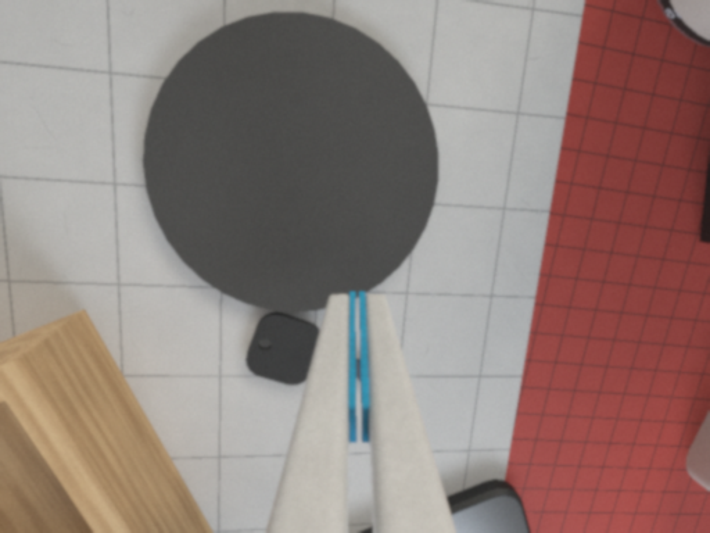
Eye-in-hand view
* **fingertips → the key at x=284, y=349:** 2.2 inches
* **end effector advance needed to reach the coaster at x=290, y=161:** 1.9 inches
* **lateral correction for the coaster at x=290, y=161:** left
